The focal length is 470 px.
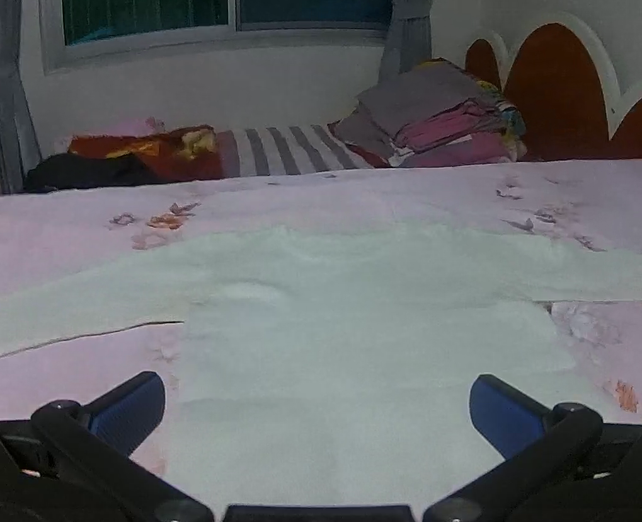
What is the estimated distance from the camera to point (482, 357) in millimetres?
399

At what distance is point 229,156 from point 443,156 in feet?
2.628

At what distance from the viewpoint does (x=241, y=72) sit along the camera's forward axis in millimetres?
1993

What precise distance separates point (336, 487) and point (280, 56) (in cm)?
204.0

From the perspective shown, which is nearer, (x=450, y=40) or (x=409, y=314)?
(x=409, y=314)

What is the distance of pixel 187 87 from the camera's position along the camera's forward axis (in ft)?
6.430

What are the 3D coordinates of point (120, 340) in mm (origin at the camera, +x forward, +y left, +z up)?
(408, 189, -74)

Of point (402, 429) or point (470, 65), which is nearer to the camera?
point (402, 429)

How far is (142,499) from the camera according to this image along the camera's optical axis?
0.061 meters

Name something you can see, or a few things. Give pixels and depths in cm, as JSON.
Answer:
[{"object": "red scalloped headboard", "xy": [571, 96], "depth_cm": 144.4}, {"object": "pink flowered bedsheet", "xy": [15, 242], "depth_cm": 55.1}, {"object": "pale cream long-sleeved sweater", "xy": [363, 330], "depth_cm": 43.3}]

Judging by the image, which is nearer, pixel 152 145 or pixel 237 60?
pixel 152 145

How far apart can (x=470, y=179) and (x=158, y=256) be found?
541 mm

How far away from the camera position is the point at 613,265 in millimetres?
549

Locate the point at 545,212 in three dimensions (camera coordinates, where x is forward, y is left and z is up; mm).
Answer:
(691, -362, 79)

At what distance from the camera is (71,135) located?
172.0cm

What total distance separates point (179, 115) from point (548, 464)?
2169 millimetres

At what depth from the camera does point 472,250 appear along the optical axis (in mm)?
568

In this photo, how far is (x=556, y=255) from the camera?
573 mm
